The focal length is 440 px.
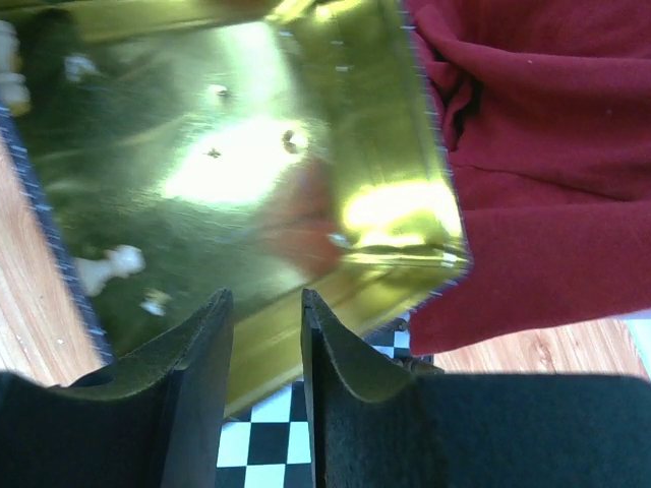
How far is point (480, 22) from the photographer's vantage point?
0.413 m

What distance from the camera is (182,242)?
190 mm

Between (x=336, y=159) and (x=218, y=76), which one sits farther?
(x=336, y=159)

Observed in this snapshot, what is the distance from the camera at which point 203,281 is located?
19.4 cm

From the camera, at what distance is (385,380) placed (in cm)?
7.3

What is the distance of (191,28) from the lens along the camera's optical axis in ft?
0.634

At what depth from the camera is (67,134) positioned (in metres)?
0.168

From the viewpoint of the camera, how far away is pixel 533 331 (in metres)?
0.507

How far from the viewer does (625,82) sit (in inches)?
8.42

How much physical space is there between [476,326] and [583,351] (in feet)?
1.239

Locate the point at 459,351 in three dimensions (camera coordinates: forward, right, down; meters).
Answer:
(0.455, 0.133, 0.108)

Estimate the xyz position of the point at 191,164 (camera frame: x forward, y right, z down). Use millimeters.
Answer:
(194, -61, -36)

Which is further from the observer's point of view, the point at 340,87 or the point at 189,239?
the point at 340,87

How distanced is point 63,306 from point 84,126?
0.173 m

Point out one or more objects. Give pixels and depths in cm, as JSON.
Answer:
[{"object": "board", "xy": [263, 438], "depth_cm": 33.4}]

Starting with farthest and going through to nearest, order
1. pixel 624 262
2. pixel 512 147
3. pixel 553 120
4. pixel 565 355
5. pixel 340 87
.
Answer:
pixel 565 355
pixel 512 147
pixel 553 120
pixel 340 87
pixel 624 262

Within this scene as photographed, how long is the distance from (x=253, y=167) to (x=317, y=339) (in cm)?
13.0

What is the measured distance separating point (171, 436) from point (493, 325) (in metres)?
0.206
